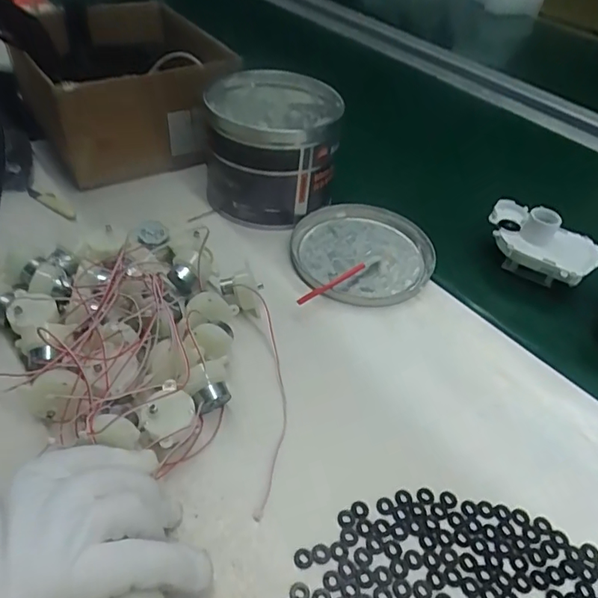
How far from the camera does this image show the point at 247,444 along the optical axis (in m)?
0.33

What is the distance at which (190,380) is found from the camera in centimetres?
31.9

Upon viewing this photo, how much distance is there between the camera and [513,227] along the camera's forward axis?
482mm

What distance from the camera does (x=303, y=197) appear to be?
48.1 cm

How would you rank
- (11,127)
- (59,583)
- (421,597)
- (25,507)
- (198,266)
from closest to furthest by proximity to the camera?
1. (59,583)
2. (25,507)
3. (421,597)
4. (198,266)
5. (11,127)

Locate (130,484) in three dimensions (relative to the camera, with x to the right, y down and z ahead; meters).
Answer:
(-0.088, 0.097, 0.266)

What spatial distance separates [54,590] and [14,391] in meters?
0.14

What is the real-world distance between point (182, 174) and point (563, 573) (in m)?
0.47

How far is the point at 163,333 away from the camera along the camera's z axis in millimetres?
361

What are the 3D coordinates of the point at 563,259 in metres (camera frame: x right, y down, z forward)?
(0.235, -0.035, 0.451)

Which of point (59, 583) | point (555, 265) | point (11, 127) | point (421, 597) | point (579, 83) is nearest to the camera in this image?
point (59, 583)

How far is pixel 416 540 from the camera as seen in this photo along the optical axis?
29.3 cm

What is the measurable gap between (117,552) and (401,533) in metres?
0.16

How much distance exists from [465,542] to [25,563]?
23.0 centimetres

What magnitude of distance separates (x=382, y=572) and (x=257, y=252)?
0.27 meters

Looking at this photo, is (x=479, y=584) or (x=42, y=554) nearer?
(x=42, y=554)

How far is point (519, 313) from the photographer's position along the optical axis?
0.49 metres

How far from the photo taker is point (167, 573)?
239mm

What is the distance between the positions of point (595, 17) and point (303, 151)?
110.2cm

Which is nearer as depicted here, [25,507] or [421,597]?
[25,507]

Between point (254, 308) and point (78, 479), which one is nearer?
point (78, 479)

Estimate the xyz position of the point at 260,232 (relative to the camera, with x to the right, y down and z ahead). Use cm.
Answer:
(-3.7, -6.3, 48.2)

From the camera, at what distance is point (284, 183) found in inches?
18.14
